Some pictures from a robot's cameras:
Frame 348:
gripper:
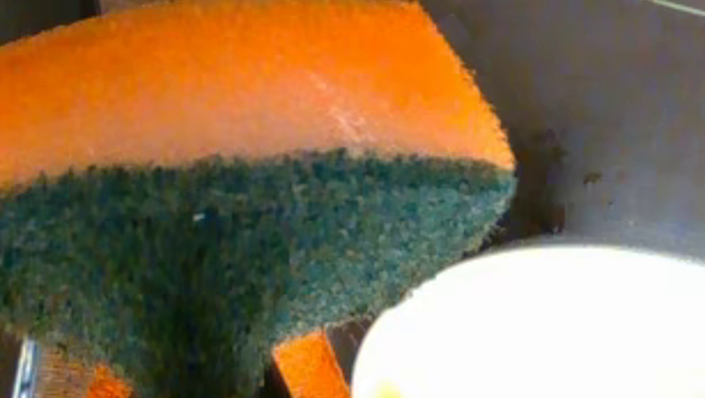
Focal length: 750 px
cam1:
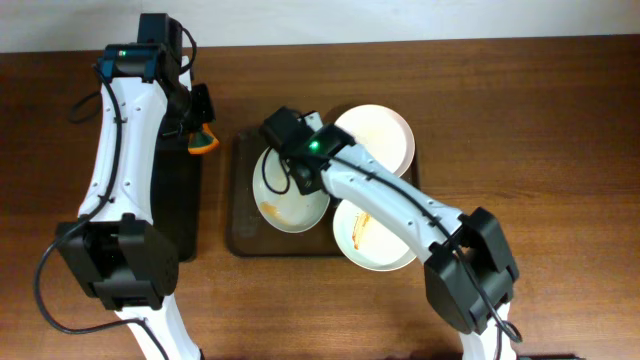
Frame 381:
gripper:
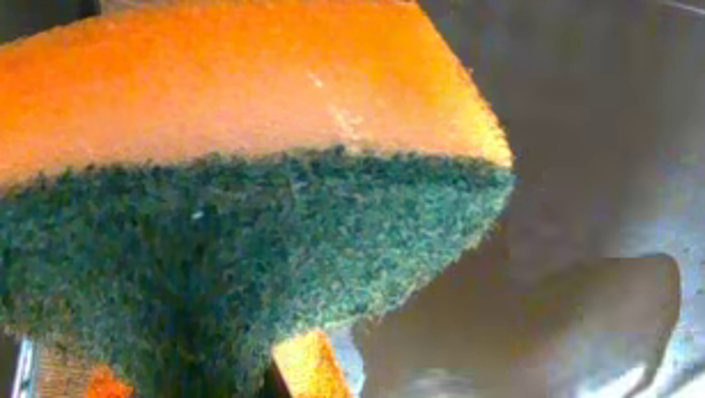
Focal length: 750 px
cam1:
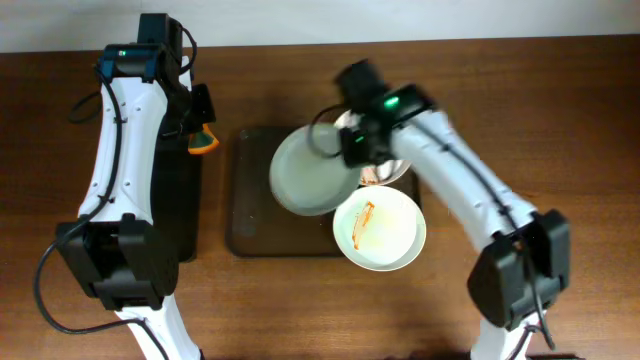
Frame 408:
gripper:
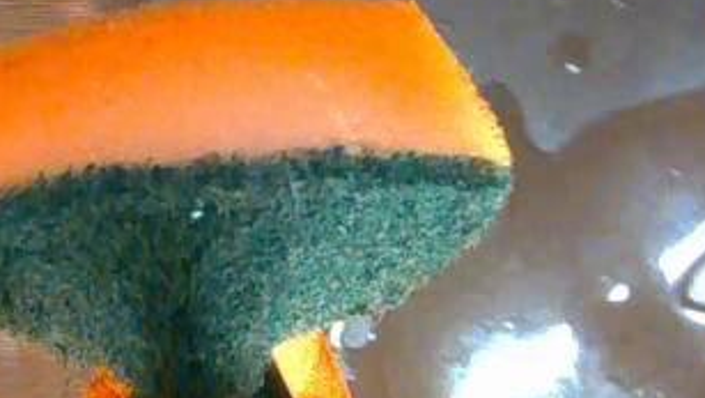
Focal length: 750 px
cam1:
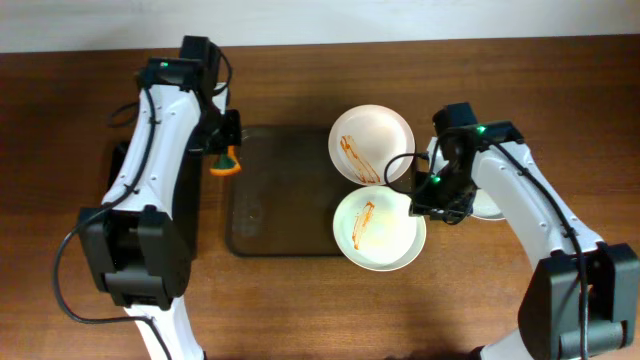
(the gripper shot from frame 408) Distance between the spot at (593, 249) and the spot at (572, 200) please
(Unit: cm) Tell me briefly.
roughly 2.0 cm

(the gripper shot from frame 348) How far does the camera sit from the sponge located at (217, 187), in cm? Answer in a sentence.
It's about 6.1 cm away.

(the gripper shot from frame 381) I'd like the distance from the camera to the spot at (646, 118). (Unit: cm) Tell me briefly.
Roughly 30.1 cm.

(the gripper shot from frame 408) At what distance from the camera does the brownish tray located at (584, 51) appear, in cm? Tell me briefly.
23.1 cm.

